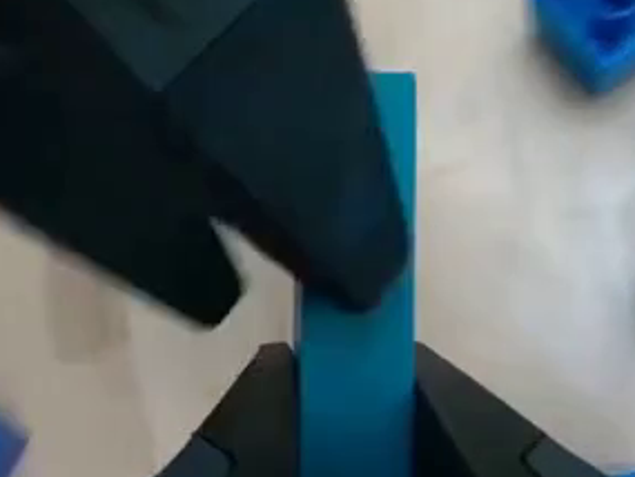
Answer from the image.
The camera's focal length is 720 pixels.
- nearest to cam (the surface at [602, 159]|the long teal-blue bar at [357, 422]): The long teal-blue bar at [357, 422]
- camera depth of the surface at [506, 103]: 21 cm
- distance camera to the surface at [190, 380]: 22 cm
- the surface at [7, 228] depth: 25 cm
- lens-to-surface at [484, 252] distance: 21 cm
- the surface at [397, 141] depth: 9 cm
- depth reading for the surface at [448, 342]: 20 cm
